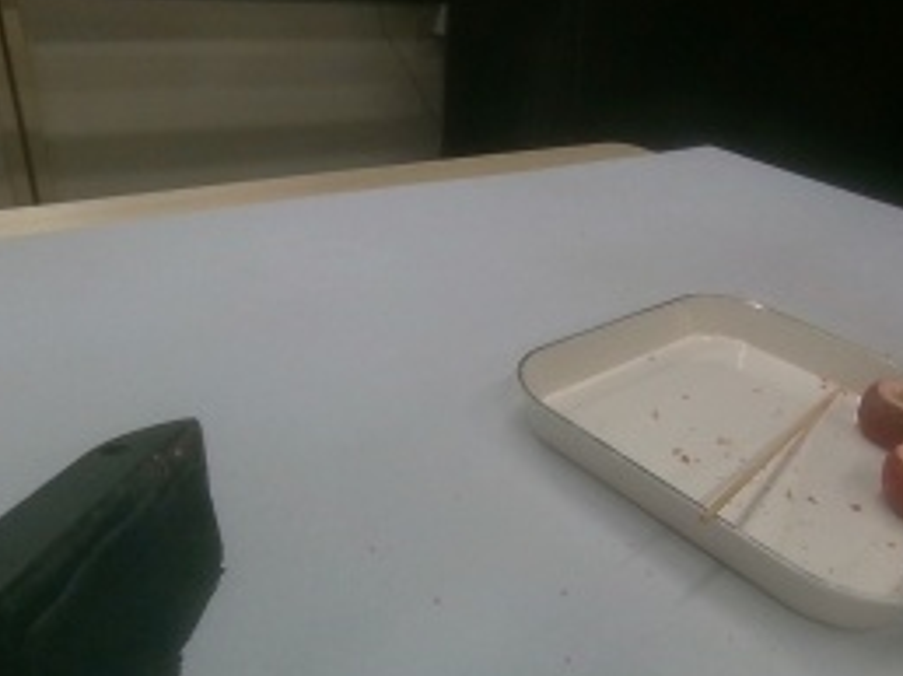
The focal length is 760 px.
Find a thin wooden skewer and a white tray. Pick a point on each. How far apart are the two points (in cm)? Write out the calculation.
Thin wooden skewer: at (792, 436), depth ≈ 27.8 cm
White tray: at (670, 390), depth ≈ 29.9 cm
Gap in the image plane ≈ 4.4 cm
Depth gap = 29.9 - 27.8 = 2.1 cm
Straight-line distance = sqrt(gap in the image plane^2 + depth gap^2) = sqrt(4.4^2 + 2.1^2) = 4.9 cm
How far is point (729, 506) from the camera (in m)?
0.24
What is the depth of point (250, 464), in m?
0.23
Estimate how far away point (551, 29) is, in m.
1.41
